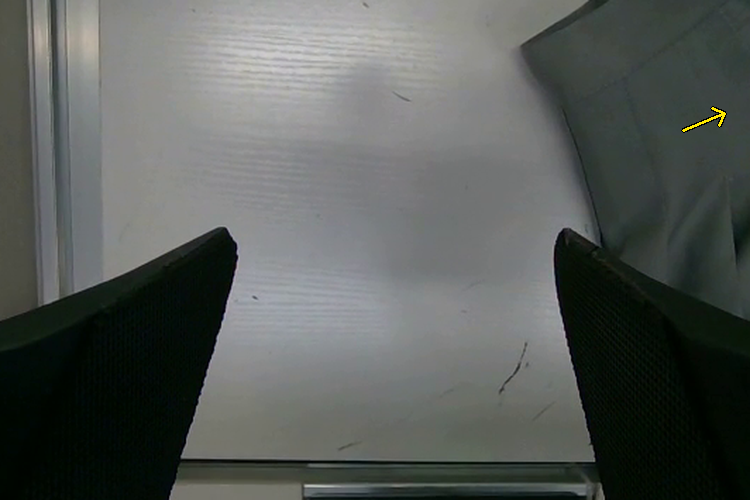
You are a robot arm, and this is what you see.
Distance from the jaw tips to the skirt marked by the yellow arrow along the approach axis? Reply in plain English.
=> Around 15.9cm forward.
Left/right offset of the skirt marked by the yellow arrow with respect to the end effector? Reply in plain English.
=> It's 19.3cm to the right.
